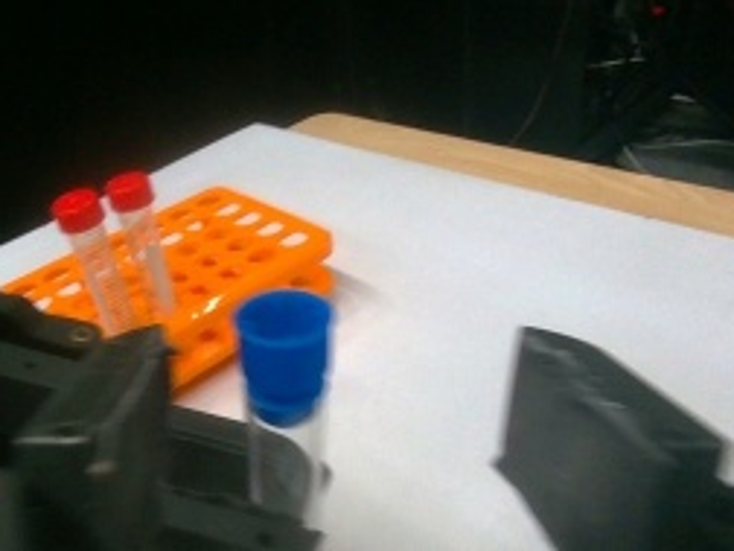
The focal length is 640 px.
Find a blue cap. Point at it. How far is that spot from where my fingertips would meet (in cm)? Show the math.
Where the fingertips would meet: at (325, 377), depth ≈ 11.2 cm
Blue cap: at (283, 319), depth ≈ 10.9 cm
Forward = object depth - fingertip depth = 10.9 - 11.2 = -0.3 cm
Right of the fingertips ≈ -0.7 cm
Down from the fingertips ≈ -1.0 cm
Straight-line distance = √(forward² + right² + down²) = √((-0.3)² + (-0.7)² + (-1.0)²) = 1.3 cm
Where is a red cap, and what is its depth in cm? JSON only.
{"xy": [129, 188], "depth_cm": 28.2}
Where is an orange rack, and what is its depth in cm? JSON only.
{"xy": [243, 249], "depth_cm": 37.0}
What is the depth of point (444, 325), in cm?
35.7
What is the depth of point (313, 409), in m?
0.109
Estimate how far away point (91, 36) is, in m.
1.105
